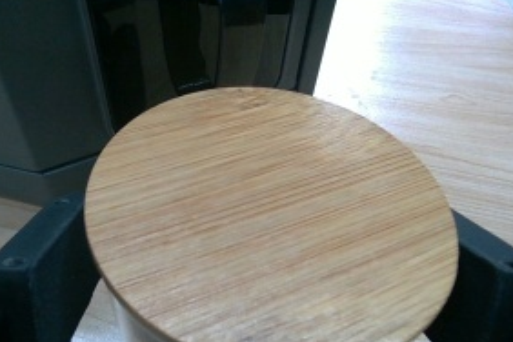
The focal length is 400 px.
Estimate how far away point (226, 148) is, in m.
0.063
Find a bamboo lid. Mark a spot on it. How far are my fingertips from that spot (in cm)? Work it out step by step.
Where the fingertips would meet: pixel (236, 214), depth ≈ 11.2 cm
Bamboo lid: pixel (270, 228), depth ≈ 5.3 cm
Ahead = object depth − fingertip depth = 5.3 − 11.2 = -5.9 cm
Right of the fingertips ≈ 0.0 cm
Down from the fingertips ≈ -0.2 cm
Straight-line distance = √(ahead² + right² + down²) = √((-5.9)² + 0.0² + (-0.2)²) = 5.9 cm
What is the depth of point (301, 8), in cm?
13.1
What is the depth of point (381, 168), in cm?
6.2
